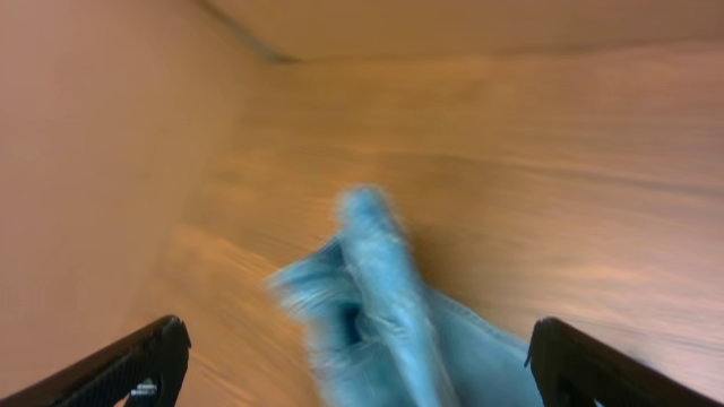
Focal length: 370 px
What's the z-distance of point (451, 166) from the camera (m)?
Roughly 0.447 meters.
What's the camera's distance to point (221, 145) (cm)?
Roughly 75.3 centimeters.
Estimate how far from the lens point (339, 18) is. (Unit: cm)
Roughly 54.7 centimeters.
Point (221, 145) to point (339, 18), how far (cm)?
Roughly 36.4 centimeters.
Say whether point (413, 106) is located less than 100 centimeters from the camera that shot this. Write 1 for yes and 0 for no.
1
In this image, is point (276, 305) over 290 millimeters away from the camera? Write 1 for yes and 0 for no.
1
